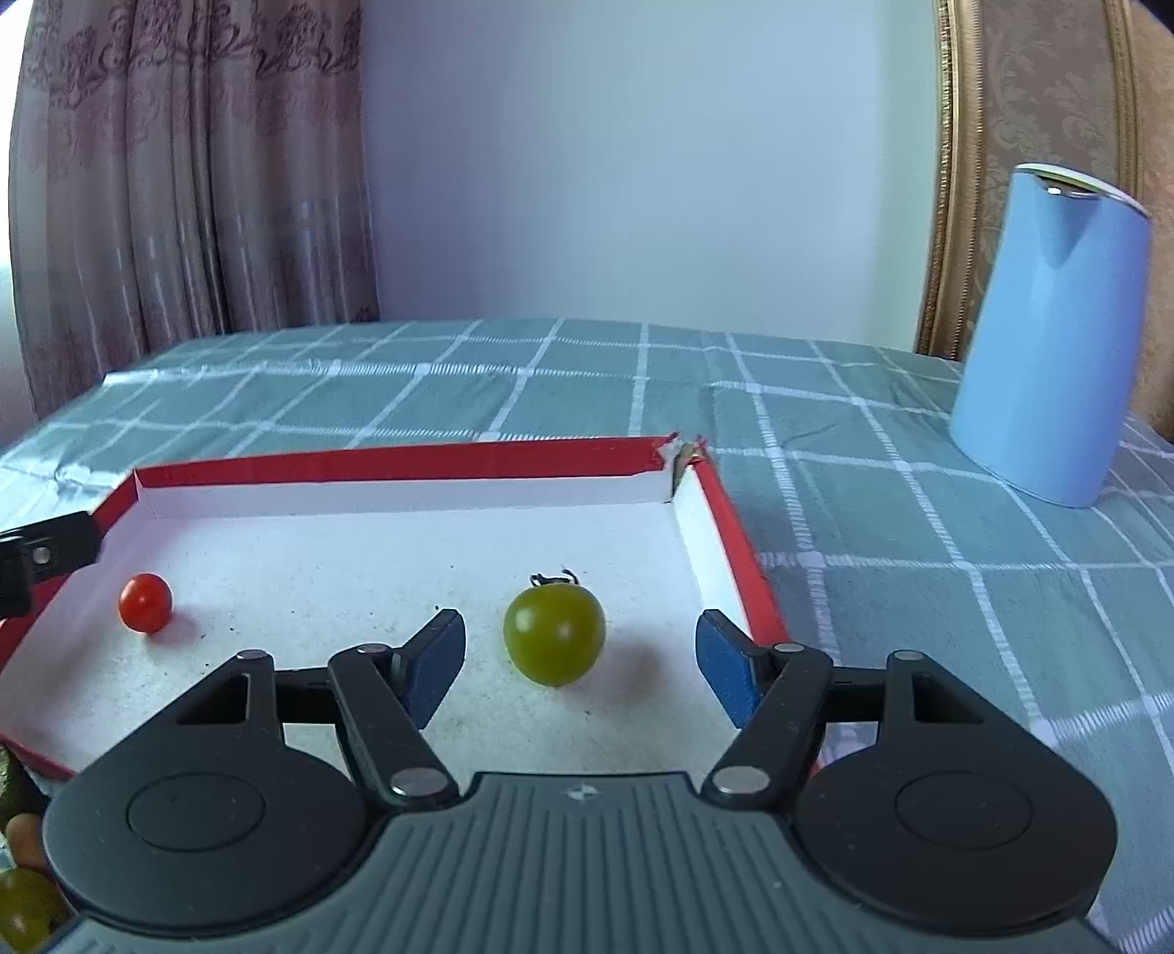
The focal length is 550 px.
In camera directions, the blue jug at (1041, 405) must be moved to the small red tomato at (144, 604) by 50.9 centimeters to the left, 10.9 centimeters down and 9.8 centimeters back.
Horizontal move in the image needed to bring the green tomato at (556, 627) to the small red tomato at (144, 604): left.
Along the image's vertical axis, the blue jug is displaced from the green tomato at (556, 627) in this direction: up.
the blue jug is the destination; in depth from the camera, the green tomato at (556, 627) goes farther
